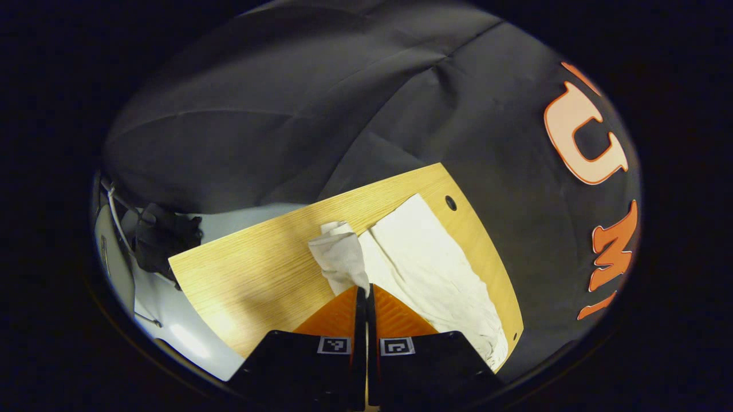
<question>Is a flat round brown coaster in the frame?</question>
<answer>No</answer>
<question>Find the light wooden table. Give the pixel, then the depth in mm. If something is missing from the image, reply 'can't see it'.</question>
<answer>252,269, 184 millimetres</answer>
